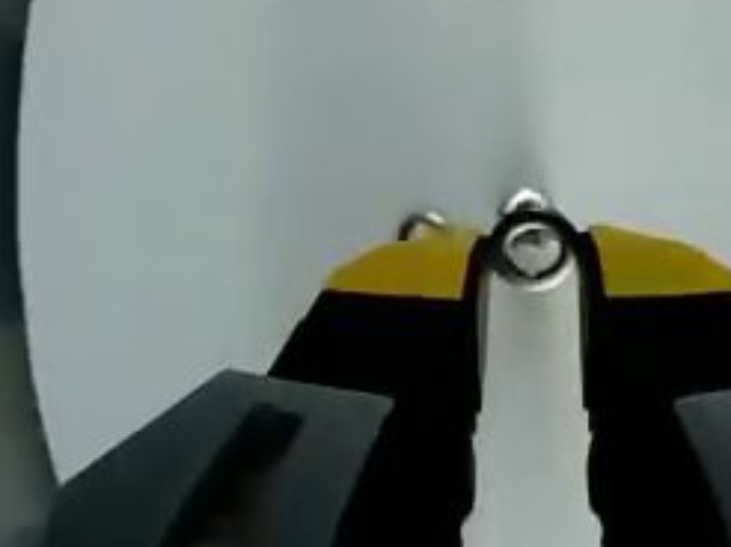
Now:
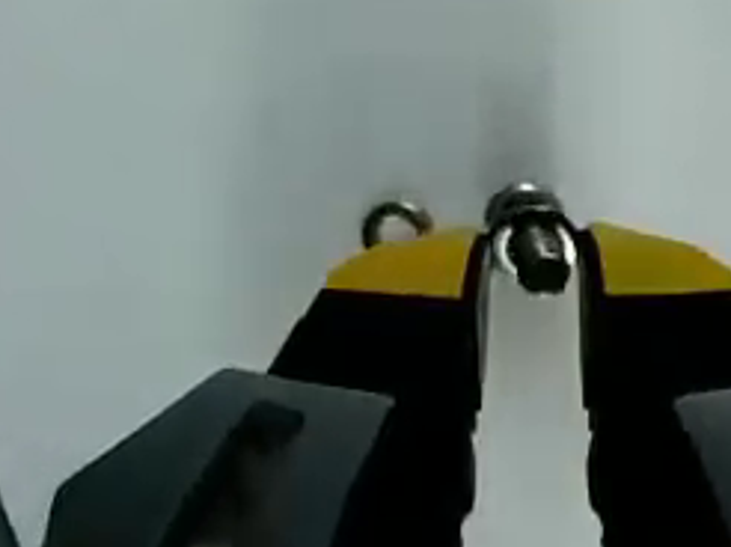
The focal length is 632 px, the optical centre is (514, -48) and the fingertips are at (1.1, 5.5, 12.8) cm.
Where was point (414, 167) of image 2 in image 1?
[431, 190]
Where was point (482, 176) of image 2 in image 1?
[492, 198]
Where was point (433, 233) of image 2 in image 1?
[445, 239]
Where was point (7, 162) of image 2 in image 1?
[81, 200]
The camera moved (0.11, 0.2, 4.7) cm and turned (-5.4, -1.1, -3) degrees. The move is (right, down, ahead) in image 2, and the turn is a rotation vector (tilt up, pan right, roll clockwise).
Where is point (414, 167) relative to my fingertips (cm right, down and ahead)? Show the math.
Same point in image 1: (431, 190)
Lens distortion: too large to triangulate
Depth ≈ 16.1 cm
Right of the camera ≈ -2.7 cm
Down from the camera ≈ 5.8 cm
From the fingertips = (right, down, depth) − fingertips = (-2.7, 5.8, 16.1) − (1.1, 5.5, 12.8) = (-3.8, 0.3, 3.3) cm
Would closing now pinch that exact spot? no
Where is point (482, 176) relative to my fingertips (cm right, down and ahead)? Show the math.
Same point in image 1: (492, 198)
Lens distortion: too large to triangulate
Depth ≈ 16.1 cm
Right of the camera ≈ -0.8 cm
Down from the camera ≈ 6.0 cm
From the fingertips = (right, down, depth) − fingertips = (-0.8, 6.0, 16.1) − (1.1, 5.5, 12.8) = (-1.9, 0.5, 3.3) cm
Would closing now pinch that exact spot? no
